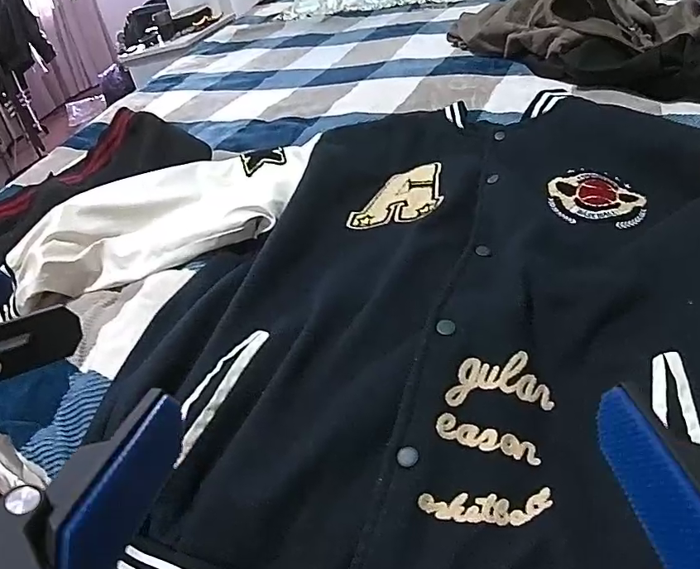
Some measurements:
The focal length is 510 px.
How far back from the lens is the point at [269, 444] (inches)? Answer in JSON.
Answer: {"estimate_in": 14}
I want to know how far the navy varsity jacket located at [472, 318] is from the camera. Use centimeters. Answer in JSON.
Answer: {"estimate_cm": 38}
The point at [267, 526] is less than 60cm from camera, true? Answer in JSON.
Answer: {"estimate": true}
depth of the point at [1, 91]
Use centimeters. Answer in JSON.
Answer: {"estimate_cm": 227}
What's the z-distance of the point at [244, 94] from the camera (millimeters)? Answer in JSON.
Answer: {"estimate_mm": 1123}
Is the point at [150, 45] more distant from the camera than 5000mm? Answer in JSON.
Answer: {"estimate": false}
